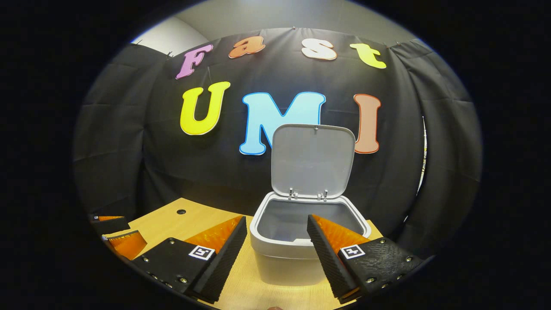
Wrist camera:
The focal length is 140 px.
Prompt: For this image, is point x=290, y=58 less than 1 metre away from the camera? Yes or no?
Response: yes

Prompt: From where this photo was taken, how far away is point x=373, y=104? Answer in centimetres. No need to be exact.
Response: around 46 centimetres

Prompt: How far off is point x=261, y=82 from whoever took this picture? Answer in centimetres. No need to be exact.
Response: around 51 centimetres

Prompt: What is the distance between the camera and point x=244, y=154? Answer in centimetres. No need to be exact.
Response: around 56 centimetres

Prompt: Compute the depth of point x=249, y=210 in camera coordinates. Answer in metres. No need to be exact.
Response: around 0.63 metres

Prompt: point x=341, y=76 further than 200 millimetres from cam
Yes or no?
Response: yes

